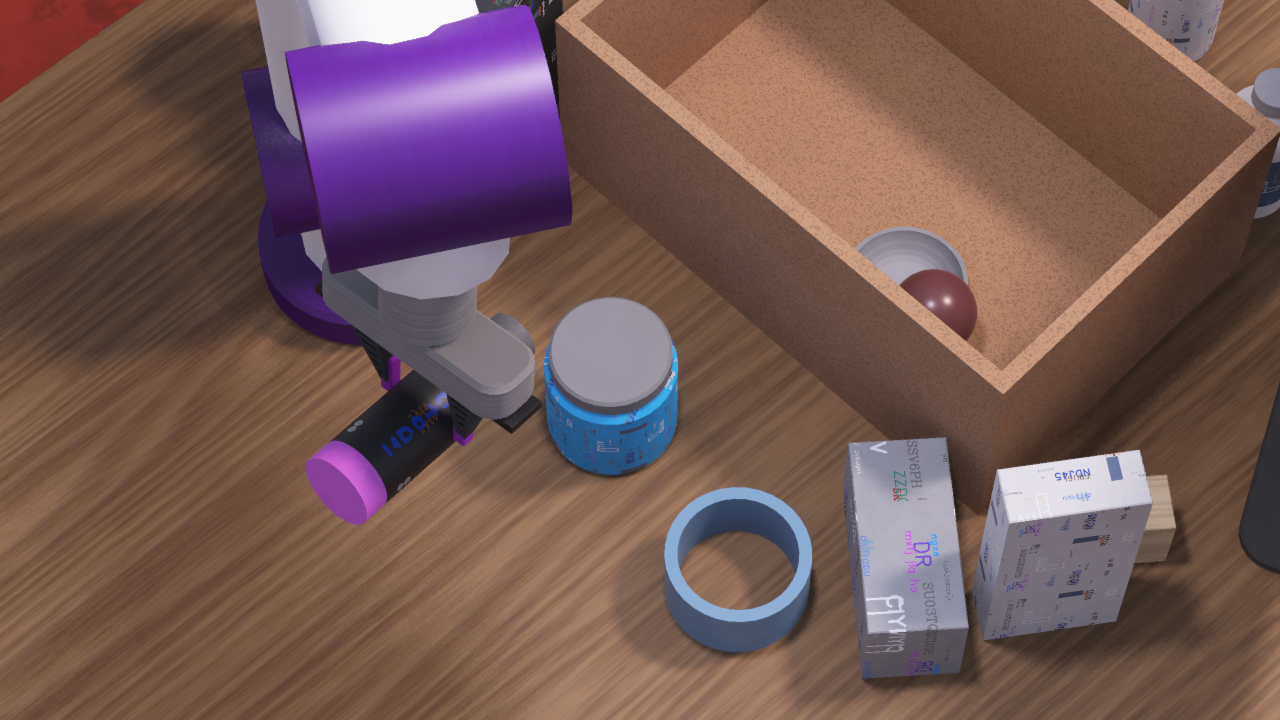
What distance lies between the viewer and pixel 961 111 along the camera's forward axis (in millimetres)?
2234

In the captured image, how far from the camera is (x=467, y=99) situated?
1489mm

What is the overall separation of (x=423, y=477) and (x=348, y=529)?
0.196 ft

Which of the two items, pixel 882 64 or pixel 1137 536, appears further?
pixel 882 64

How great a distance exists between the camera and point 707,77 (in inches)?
88.48

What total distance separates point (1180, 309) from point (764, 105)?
0.319 metres

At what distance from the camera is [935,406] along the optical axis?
2.030 metres

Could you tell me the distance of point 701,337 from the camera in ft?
7.073

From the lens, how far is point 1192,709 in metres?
2.031

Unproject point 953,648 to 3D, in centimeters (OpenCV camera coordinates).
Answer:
(19.3, 17.7, 200.7)

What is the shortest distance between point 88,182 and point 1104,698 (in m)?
0.763

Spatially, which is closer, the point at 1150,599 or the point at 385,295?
the point at 385,295

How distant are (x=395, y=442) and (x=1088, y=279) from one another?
0.661 meters

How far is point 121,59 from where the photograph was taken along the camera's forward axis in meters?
2.260

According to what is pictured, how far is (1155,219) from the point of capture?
7.195ft

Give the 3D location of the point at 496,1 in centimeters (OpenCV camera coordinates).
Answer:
(-9.0, -22.4, 204.1)

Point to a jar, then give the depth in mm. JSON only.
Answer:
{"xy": [611, 386], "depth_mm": 2030}

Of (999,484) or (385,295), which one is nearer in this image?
(385,295)
